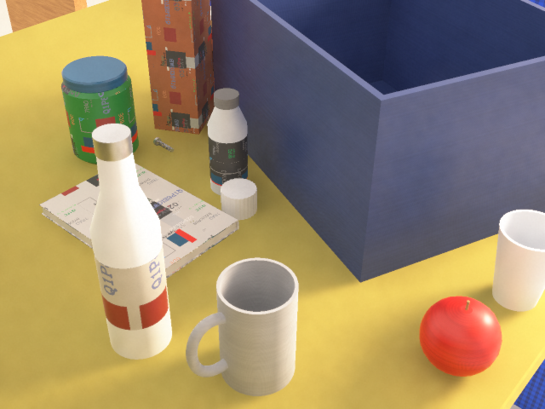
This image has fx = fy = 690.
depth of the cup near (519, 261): 26 inches.
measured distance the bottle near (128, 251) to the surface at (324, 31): 23 inches.
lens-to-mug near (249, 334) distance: 23 inches.
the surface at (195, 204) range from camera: 33 inches.
